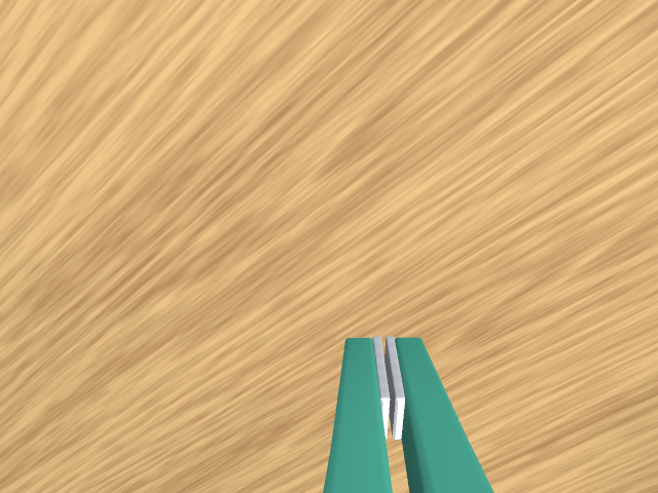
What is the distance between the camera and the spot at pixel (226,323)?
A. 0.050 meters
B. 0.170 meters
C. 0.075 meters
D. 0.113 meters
D

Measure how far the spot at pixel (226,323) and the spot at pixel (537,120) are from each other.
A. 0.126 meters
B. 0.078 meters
B

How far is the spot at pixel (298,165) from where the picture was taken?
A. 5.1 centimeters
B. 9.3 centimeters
B

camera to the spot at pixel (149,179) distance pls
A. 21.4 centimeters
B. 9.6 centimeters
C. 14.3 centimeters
B

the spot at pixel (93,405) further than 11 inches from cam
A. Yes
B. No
B

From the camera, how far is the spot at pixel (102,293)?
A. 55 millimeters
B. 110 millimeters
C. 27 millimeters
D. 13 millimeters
B

